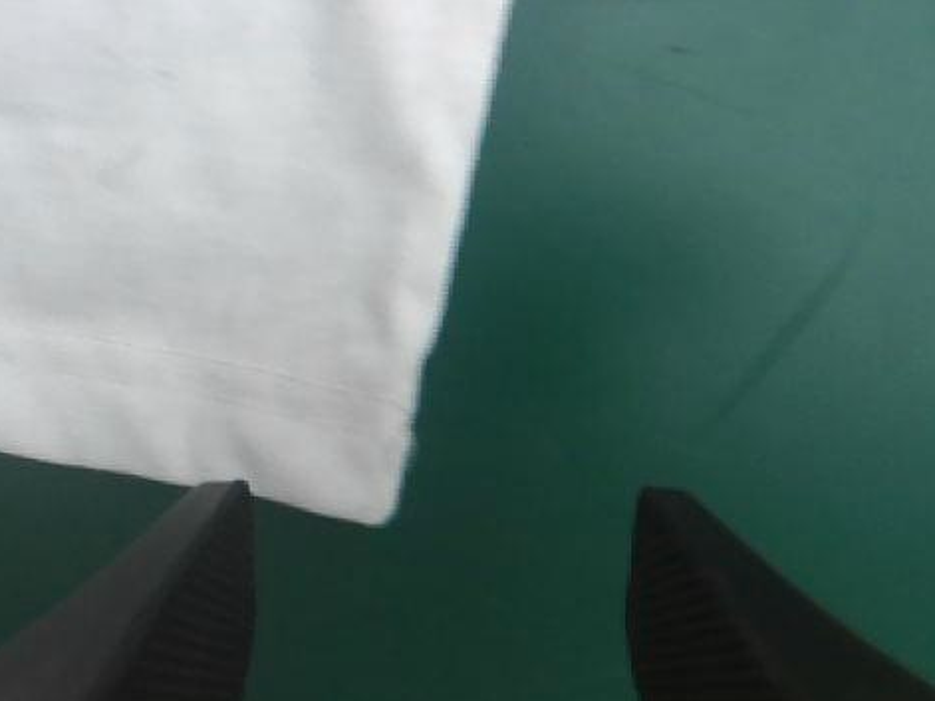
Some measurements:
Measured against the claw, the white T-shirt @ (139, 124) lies left.
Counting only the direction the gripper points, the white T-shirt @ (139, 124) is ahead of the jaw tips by 46 millimetres.
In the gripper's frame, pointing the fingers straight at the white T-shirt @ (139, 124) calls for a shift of 46 millimetres to the left and 45 millimetres up.
